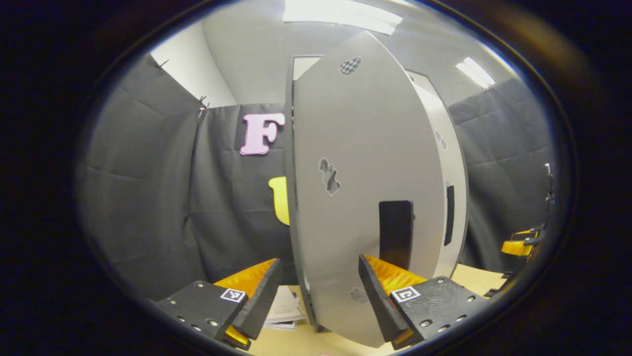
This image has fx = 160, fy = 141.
Could you estimate how far point [247, 290] is from the camera? In metres, please. Answer in JSON. Answer: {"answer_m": 0.076}
Out of point [225, 282] and point [210, 246], which one is the farther away? Answer in JSON. Answer: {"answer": "point [210, 246]"}
What's the straight distance from point [263, 208] over to point [225, 282]? In metres, please. Answer in JSON. Answer: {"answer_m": 0.820}
For this image, is point [263, 208] less than 1.2m away from the camera? Answer in JSON. Answer: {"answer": true}
What's the z-distance of point [263, 216] from the camera? In metres, please. Answer in JSON. Answer: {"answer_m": 0.848}
depth of point [206, 191]
In metres, please. Answer in JSON. Answer: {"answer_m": 0.759}
